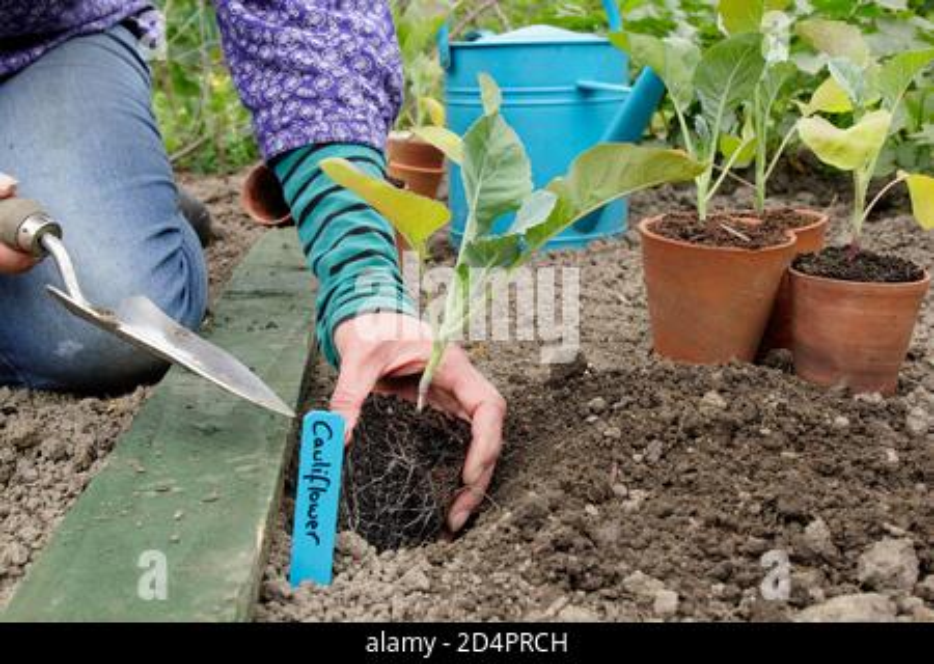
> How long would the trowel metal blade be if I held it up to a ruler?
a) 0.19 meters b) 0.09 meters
a)
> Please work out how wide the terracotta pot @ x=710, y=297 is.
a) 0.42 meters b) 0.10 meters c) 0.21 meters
b)
